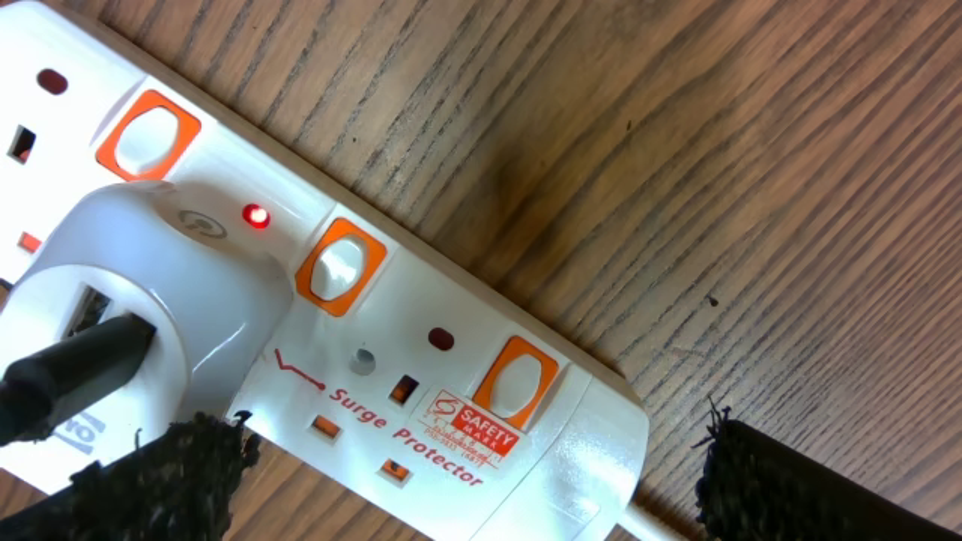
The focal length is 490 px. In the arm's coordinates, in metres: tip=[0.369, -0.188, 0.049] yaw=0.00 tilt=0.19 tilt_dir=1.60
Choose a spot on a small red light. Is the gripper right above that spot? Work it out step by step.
Small red light: at (256, 212)
Spot straight below the gripper: (477, 373)
Gap right in the picture ~ -0.054 m
Gap up in the picture ~ 0.041 m
Picture right, in the arm's axes = (cos(yaw), sin(yaw)) = (cos(0.00), sin(0.00)) = (1.000, 0.000)
Picture up, in the arm's axes = (-sin(yaw), cos(yaw)) = (0.000, 1.000)
Move = gap right * picture right + gap up * picture up = -0.054 * (1.000, 0.000) + 0.041 * (0.000, 1.000) = (-0.054, 0.041) m
Goal = tip + move = (0.369, -0.188) + (-0.054, 0.041) = (0.315, -0.147) m
Distance to move = sqrt((-0.054)**2 + 0.041**2) = 0.068 m
Lined up (within 0.02 m)? 0.068 >= 0.02, so no
